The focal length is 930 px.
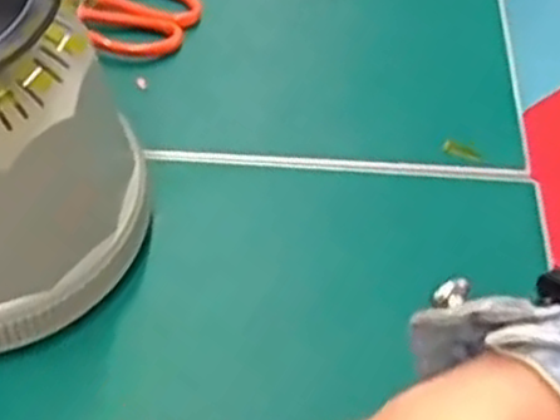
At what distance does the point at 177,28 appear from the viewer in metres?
0.553

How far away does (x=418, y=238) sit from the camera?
0.486 meters

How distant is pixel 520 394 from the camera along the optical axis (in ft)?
1.112

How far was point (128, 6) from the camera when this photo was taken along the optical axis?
0.565m

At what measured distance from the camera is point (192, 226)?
475 mm

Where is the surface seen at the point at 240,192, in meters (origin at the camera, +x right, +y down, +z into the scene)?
(-0.021, -0.009, 0.486)

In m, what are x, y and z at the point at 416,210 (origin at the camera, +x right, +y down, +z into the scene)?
(0.068, -0.001, 0.488)

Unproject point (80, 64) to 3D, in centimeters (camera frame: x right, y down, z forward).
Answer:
(-8.3, -6.1, 38.0)

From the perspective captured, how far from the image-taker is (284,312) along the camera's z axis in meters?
0.476

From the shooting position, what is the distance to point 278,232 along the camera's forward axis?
485mm

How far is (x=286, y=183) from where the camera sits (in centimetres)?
48.9

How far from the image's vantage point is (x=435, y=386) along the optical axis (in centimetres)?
35.4

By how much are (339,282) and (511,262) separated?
84mm

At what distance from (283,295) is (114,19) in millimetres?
206

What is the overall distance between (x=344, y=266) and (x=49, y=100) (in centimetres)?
18.9

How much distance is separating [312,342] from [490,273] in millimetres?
95
